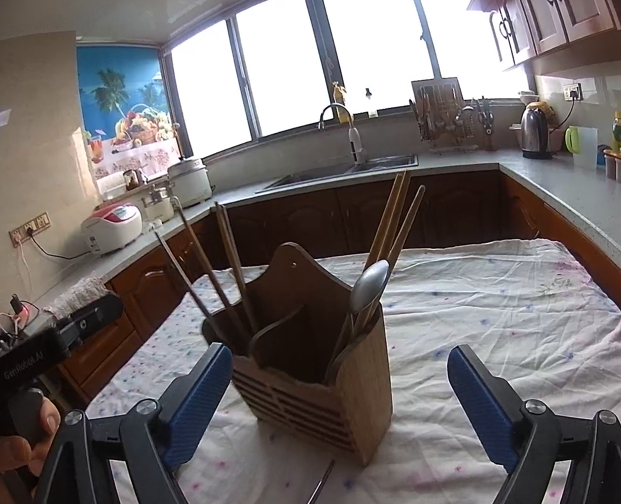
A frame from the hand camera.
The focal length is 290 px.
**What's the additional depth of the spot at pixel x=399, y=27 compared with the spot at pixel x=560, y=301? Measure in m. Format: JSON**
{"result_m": 1.11}

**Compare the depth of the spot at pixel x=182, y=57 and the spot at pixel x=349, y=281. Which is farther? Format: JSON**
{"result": "spot at pixel x=182, y=57"}

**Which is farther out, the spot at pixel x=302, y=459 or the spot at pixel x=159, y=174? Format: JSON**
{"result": "spot at pixel x=159, y=174"}

